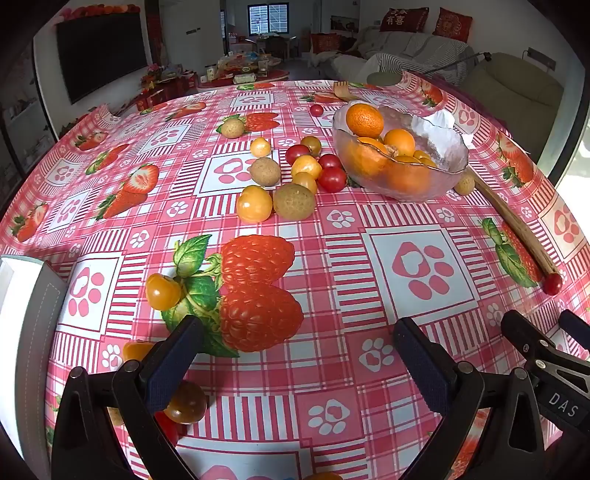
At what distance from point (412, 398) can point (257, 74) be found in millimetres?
1866

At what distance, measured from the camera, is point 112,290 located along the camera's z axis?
122 mm

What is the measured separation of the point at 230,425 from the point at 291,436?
30 millimetres

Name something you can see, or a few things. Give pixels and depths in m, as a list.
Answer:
- tablecloth (369,236): 0.149 m

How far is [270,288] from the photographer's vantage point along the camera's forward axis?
0.127 m

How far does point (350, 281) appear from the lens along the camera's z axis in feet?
0.424

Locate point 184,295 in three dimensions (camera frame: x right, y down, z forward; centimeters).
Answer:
(-6.7, 2.6, 12.2)

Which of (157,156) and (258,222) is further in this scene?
(157,156)

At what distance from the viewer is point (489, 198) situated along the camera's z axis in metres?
0.178

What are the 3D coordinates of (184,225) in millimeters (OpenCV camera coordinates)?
(-84, -20, 156)

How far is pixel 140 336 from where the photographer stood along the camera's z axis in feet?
0.346

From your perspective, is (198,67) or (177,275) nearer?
(177,275)

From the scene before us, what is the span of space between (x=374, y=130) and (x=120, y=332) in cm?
24.7

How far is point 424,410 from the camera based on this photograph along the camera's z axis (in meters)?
0.083

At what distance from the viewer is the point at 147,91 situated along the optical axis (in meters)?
1.987

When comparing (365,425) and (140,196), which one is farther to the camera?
(140,196)

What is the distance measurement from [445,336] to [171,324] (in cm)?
15.8

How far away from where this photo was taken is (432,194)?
0.151 meters
